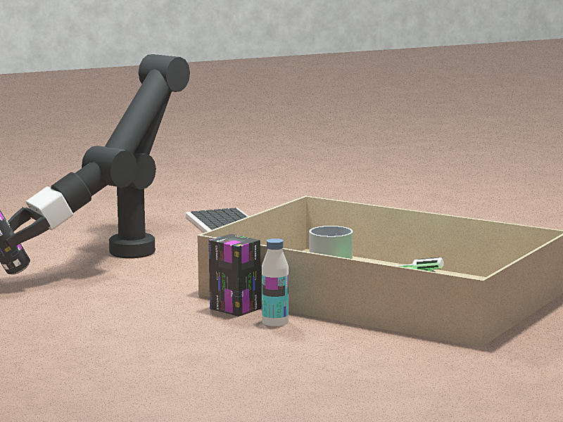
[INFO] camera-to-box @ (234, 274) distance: 2.63 m.
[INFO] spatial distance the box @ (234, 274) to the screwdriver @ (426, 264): 0.41 m.
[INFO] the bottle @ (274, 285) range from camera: 2.57 m.
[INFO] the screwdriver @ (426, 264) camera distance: 2.80 m.
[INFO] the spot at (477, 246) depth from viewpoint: 2.87 m.
